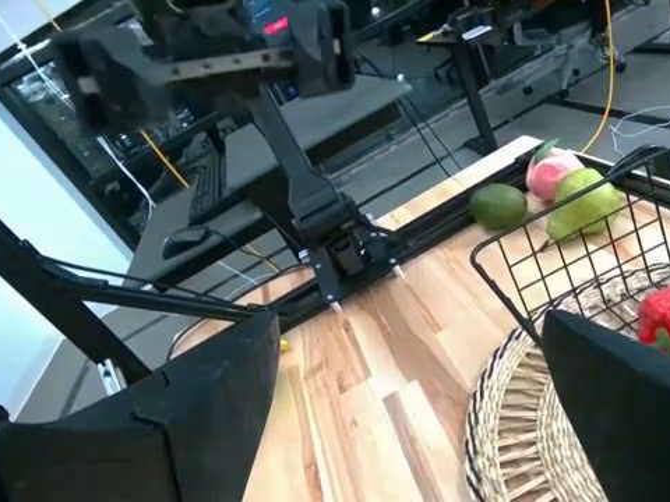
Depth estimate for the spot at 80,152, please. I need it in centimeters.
348.0cm.
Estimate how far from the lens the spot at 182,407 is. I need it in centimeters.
6.4cm.
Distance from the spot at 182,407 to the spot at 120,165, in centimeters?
385.5cm.
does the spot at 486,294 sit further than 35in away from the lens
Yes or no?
No.
